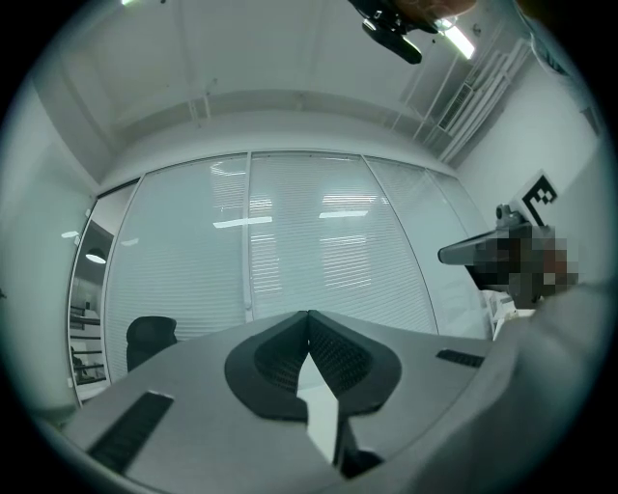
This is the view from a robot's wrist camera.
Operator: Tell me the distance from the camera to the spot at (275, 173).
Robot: 107.8 centimeters.
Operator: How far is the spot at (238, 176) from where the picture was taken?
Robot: 99.6 centimeters.
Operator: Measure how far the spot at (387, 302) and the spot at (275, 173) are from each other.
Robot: 120.9 centimeters.
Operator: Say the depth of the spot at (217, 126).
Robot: 131.3 centimeters.
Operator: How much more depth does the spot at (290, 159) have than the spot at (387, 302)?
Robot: 42.9 centimeters.
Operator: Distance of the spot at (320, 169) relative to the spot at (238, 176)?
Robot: 68.1 centimeters.
